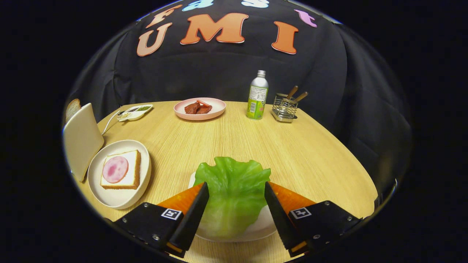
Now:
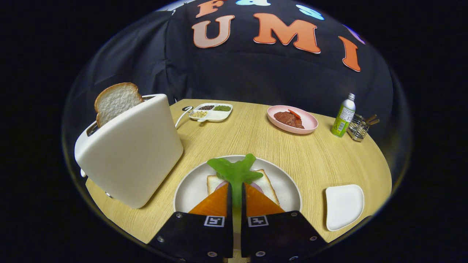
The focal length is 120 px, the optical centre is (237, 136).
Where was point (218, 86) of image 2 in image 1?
[151, 89]
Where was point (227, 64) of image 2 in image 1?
[158, 68]
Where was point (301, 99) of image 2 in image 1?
[226, 90]
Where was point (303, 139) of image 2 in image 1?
[201, 125]
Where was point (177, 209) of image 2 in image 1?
[91, 174]
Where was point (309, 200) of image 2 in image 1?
[173, 182]
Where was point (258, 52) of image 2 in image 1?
[185, 52]
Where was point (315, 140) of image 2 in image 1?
[216, 125]
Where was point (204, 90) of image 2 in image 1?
[142, 95]
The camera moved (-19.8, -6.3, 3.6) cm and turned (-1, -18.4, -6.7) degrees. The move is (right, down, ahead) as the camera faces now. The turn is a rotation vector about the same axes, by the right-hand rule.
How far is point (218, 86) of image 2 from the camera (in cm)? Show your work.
Match in image 1: (151, 89)
Lens distortion: too large to triangulate
Depth by eye: about 71.8 cm
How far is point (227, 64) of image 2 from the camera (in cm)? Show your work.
Match in image 1: (158, 68)
Lens distortion: too large to triangulate
Depth by eye: about 59.6 cm
